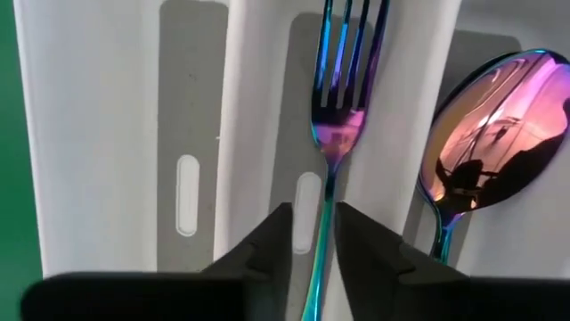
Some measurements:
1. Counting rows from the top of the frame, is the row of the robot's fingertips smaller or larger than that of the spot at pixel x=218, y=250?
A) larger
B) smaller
B) smaller
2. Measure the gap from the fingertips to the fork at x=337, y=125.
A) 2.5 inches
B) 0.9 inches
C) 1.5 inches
C) 1.5 inches
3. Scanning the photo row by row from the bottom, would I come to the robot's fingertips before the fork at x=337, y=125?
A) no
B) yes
B) yes
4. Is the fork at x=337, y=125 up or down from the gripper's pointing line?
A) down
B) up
B) up
